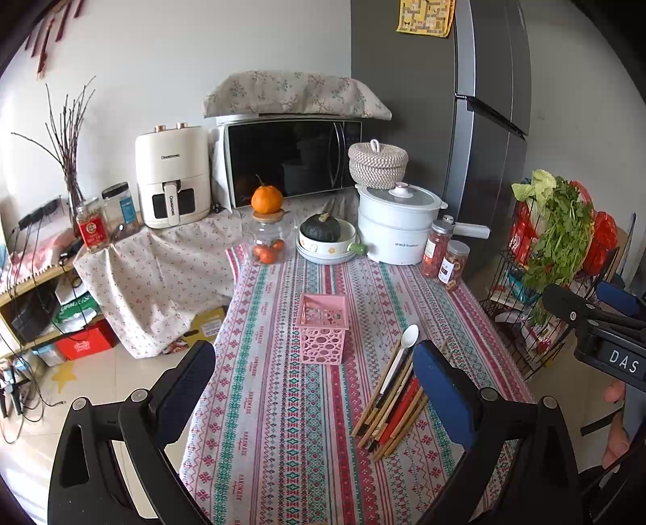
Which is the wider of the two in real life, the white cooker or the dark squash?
the white cooker
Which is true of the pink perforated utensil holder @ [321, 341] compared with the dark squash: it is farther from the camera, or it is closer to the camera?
closer
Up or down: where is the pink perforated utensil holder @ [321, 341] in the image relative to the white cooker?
down
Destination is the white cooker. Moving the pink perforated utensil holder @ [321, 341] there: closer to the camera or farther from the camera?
farther
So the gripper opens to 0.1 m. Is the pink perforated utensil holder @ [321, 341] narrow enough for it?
yes
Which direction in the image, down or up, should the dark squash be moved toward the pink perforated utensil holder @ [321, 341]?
down
